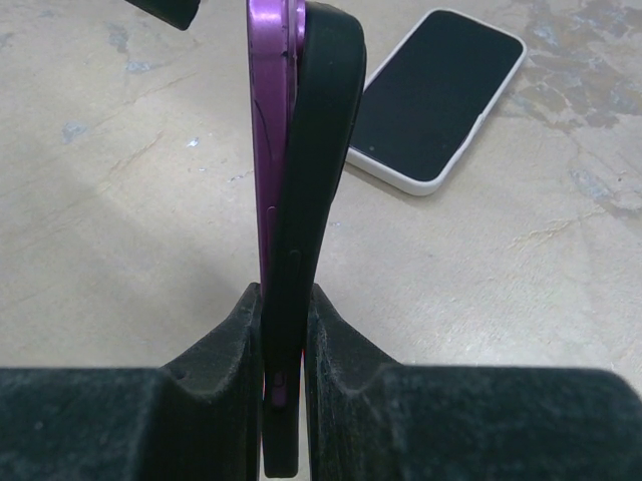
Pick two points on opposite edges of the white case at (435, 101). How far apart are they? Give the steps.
Actual size: about 7.6 cm
Edge pixels: (380, 66), (479, 129)
Size in the image = sqrt((479 - 380)^2 + (129 - 66)^2) = 117 px
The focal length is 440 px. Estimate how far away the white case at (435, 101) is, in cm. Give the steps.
Distance from the camera = focal length * actual size / size in the image = 440 * 7.6 / 117 = 28.6 cm
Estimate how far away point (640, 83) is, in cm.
28.7
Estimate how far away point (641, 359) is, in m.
0.208
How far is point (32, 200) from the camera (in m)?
0.266
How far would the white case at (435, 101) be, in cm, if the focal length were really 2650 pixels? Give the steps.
Distance from the camera = focal length * actual size / size in the image = 2650 * 7.6 / 117 = 172.1 cm
